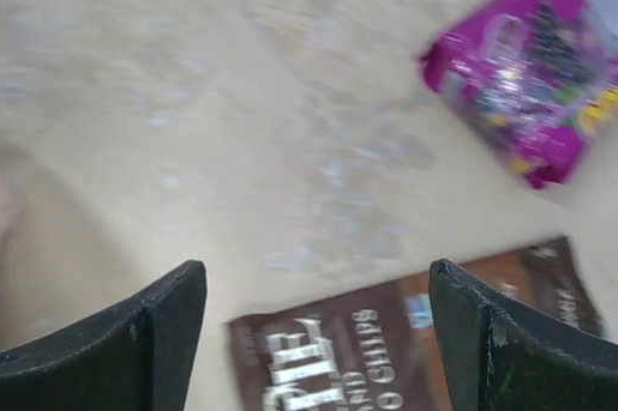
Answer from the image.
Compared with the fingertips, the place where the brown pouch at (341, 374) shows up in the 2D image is lower.
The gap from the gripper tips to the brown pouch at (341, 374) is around 21.9 cm.
